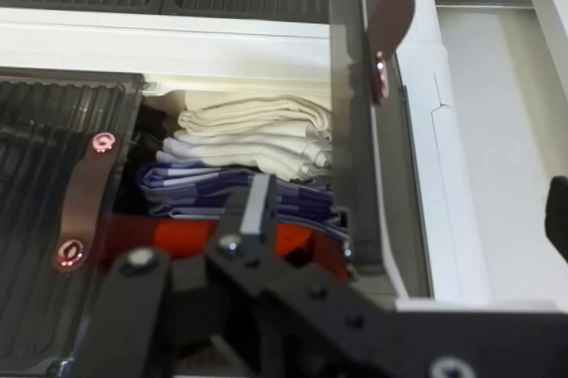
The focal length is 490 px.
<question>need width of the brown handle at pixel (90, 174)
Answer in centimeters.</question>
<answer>It's about 2.1 cm across.</answer>
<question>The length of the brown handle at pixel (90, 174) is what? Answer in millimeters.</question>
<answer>About 92 mm.</answer>
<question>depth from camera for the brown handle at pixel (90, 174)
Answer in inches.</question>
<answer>The depth is 11.7 in.</answer>
